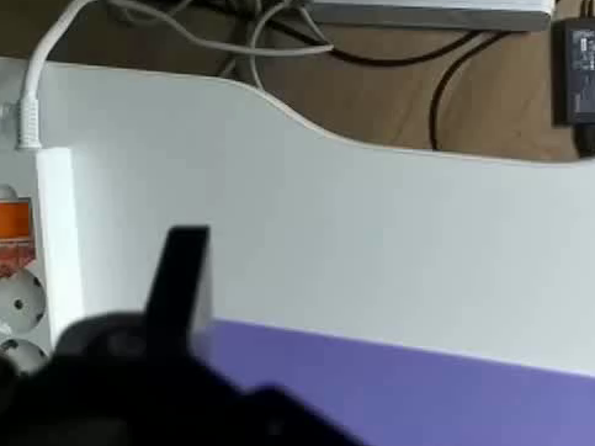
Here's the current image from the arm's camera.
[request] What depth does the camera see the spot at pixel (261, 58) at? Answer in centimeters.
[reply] Roughly 136 centimeters.
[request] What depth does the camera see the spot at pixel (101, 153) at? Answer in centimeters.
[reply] Roughly 53 centimeters.
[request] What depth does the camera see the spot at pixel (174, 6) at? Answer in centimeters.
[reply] Roughly 137 centimeters.
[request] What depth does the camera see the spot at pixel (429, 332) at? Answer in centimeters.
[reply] Roughly 51 centimeters.
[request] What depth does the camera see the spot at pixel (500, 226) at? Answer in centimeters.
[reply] Roughly 50 centimeters.
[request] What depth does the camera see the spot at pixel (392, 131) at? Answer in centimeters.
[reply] Roughly 135 centimeters.
